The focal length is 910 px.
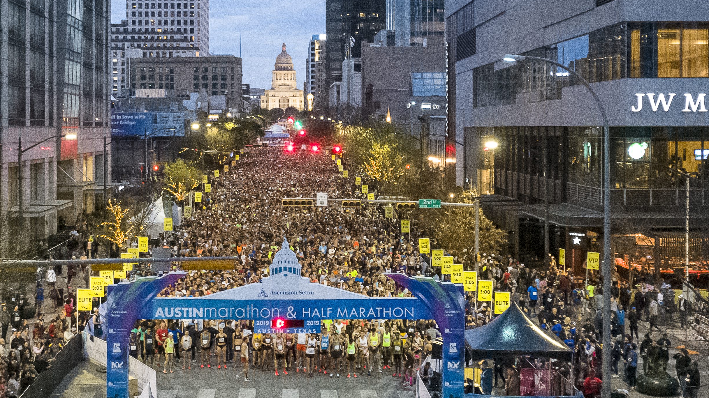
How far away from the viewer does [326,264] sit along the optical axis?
44.3 m

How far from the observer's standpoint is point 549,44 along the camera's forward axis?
5719 centimetres

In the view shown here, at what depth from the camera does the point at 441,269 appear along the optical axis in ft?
120

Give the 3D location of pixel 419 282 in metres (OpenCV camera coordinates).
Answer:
(1.66, 2.16, 24.22)

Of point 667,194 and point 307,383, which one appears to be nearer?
point 307,383

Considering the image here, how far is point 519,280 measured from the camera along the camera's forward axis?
44.0 m

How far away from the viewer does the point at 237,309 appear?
79.3 feet

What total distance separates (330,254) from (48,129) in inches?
1051

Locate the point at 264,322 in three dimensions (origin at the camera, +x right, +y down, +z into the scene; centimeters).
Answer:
(-270, 364, 2708)

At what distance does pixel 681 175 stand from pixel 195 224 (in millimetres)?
29299

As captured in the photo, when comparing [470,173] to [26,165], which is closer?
[26,165]

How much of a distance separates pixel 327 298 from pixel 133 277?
8268 millimetres

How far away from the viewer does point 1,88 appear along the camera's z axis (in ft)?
173

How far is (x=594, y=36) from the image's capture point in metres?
49.3

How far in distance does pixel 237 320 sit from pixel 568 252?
2390cm

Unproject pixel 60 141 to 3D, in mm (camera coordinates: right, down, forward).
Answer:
(-21184, -4171, 63526)

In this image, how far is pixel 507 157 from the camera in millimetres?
66586

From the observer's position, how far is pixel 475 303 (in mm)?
36765

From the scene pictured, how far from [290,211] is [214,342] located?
35417 mm

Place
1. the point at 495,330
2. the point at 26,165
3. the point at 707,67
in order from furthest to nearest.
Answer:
the point at 26,165 → the point at 707,67 → the point at 495,330

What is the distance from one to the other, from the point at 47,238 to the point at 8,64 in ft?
36.4

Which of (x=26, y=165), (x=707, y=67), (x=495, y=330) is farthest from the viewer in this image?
(x=26, y=165)
